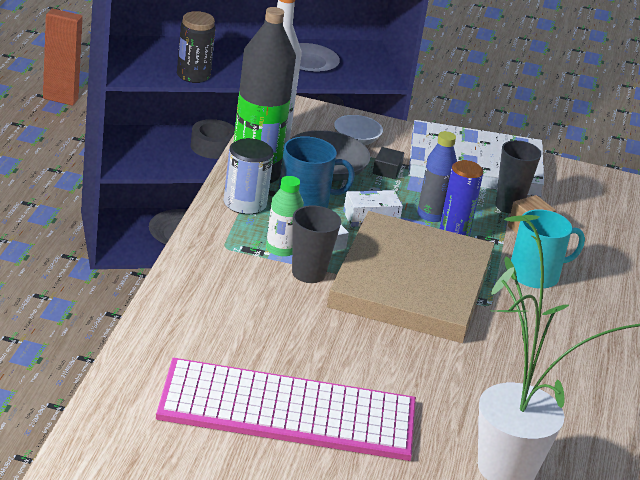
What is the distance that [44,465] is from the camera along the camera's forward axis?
211.0 centimetres

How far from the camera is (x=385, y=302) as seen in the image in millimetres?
2461

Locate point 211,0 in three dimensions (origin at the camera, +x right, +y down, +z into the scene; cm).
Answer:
(-26.5, -58.6, 390.3)

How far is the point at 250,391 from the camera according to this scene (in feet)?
7.450

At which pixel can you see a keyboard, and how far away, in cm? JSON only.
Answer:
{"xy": [288, 408], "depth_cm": 225.0}

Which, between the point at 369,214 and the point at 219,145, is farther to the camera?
the point at 219,145

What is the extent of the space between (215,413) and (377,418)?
0.229 m

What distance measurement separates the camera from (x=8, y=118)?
451.9cm

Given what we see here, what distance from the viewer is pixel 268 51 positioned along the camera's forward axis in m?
2.633

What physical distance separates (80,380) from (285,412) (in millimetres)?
1451

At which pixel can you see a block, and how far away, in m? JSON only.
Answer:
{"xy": [388, 163], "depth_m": 2.823}

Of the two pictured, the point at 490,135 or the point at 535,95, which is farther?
the point at 535,95

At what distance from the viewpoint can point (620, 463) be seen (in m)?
2.265

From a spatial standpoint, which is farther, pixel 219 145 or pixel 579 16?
pixel 579 16

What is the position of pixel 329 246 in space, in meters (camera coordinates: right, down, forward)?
(0.015, 0.010, 2.500)

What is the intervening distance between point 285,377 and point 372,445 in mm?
177

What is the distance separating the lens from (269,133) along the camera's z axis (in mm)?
2709

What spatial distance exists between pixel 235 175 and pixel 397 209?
0.281m

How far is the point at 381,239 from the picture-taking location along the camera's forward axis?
2.608 meters
